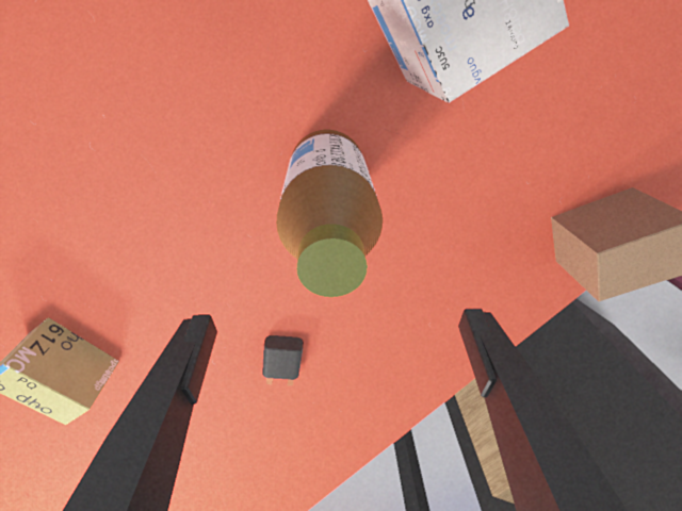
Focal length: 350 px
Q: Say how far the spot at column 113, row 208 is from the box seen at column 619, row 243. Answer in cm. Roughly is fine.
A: Somewhere around 37 centimeters.
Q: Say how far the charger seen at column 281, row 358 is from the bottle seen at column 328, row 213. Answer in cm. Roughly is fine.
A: Somewhere around 23 centimeters.
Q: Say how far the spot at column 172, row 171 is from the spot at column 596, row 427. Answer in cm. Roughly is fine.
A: Somewhere around 136 centimeters.
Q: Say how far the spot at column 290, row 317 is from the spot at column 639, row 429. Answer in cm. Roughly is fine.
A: Somewhere around 118 centimeters.
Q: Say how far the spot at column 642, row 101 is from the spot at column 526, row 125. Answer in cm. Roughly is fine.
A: Somewhere around 8 centimeters.
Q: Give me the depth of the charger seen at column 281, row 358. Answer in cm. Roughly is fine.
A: Approximately 34 centimeters.
